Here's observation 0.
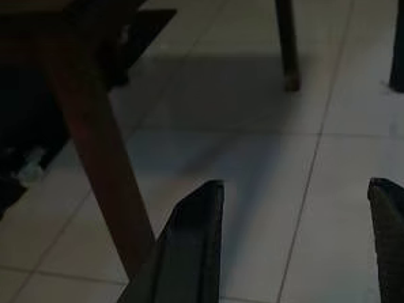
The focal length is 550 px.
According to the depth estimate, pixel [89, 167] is 67.4 centimetres from the camera.
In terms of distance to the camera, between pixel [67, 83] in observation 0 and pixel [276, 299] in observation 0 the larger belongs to pixel [276, 299] in observation 0.
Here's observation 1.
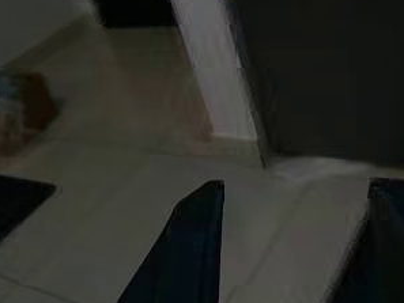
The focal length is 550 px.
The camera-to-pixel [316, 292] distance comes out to 101.4 centimetres.
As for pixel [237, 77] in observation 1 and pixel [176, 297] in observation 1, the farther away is pixel [237, 77] in observation 1.
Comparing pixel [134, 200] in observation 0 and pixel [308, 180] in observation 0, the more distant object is pixel [308, 180] in observation 0.
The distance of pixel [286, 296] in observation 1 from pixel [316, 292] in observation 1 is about 5.5 centimetres.
